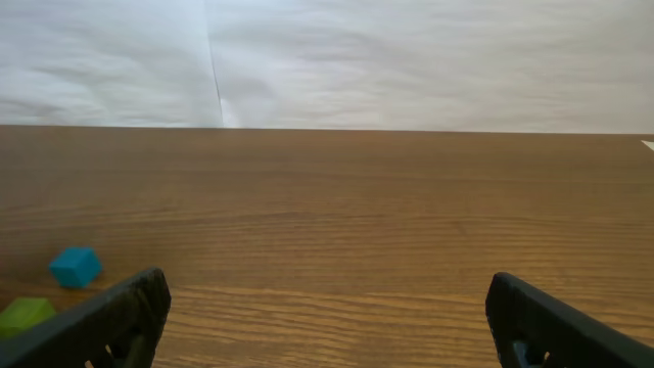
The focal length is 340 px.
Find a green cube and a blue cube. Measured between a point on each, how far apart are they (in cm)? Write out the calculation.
Green cube: at (28, 311), depth ≈ 26.5 cm
Blue cube: at (76, 267), depth ≈ 31.1 cm
Gap in the image plane ≈ 2.4 cm
Depth gap = 31.1 − 26.5 = 4.6 cm
Distance = √(gap in the image plane² + depth gap²) = √(2.4² + 4.6²) = 5.2 cm
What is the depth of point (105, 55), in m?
0.590
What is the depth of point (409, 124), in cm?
62.0
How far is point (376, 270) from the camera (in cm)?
33.8
